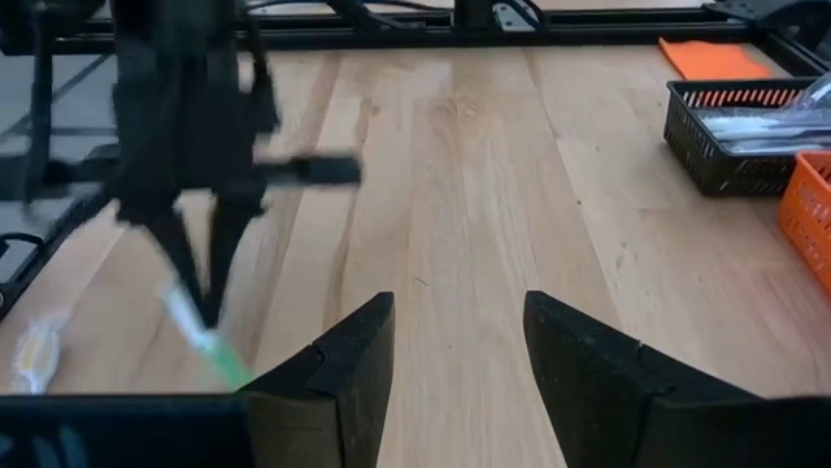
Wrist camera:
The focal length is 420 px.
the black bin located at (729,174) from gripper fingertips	331 millimetres
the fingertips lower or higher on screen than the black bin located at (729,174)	lower
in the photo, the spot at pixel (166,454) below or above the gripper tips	below
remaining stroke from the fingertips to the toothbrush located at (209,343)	127 millimetres
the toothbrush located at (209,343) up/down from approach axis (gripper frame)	101 millimetres down
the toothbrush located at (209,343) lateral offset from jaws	142 millimetres to the left
